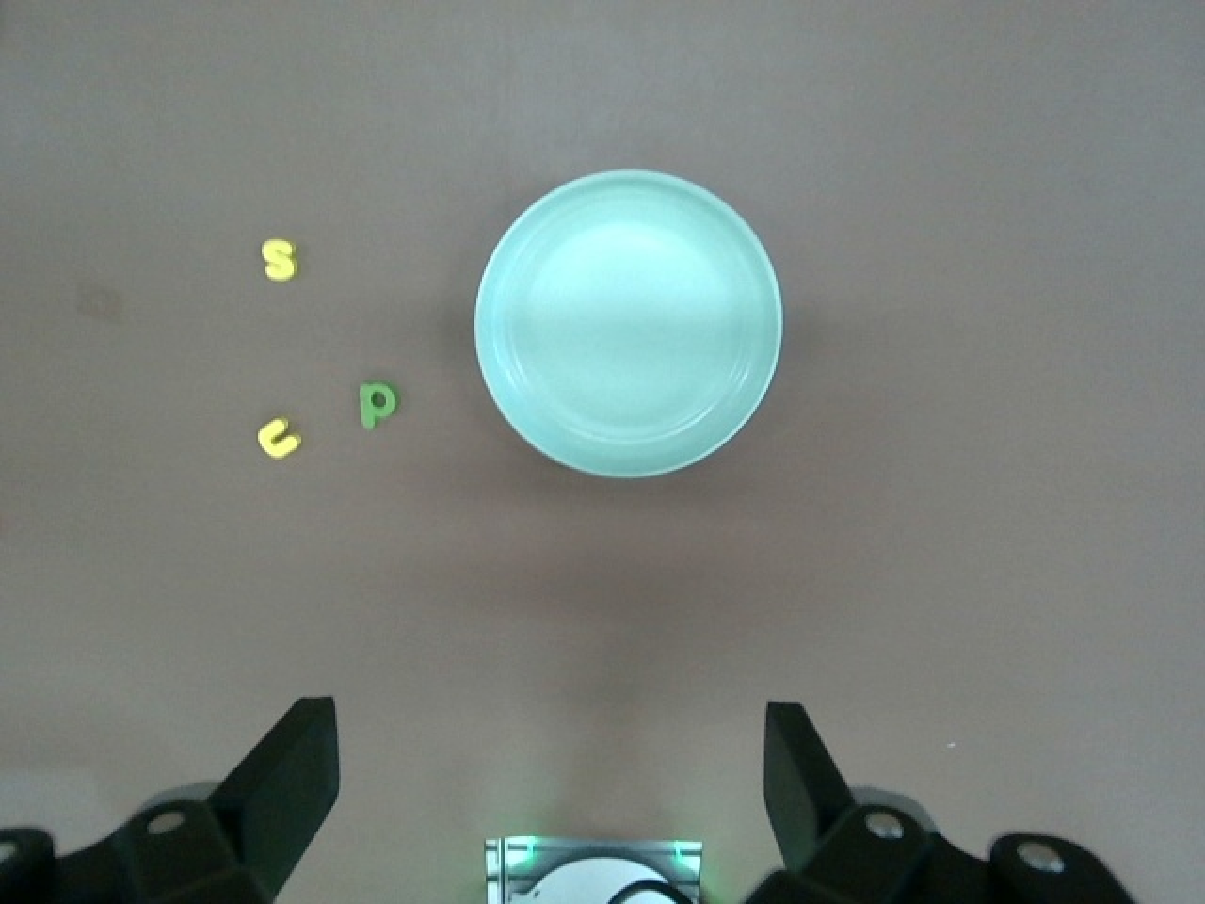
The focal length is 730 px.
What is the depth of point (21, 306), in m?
0.49
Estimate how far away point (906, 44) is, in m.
0.44
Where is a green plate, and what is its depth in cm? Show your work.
Position in the image: (626, 324)
Endpoints: (475, 323), (782, 323)
Size in pixels = 782 − 475 = 307 px
Physical size ≈ 19.8 cm
Distance = focal length × physical size ÷ size in pixels = 730 × 19.8 ÷ 307 = 47.1 cm
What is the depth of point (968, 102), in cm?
44.8
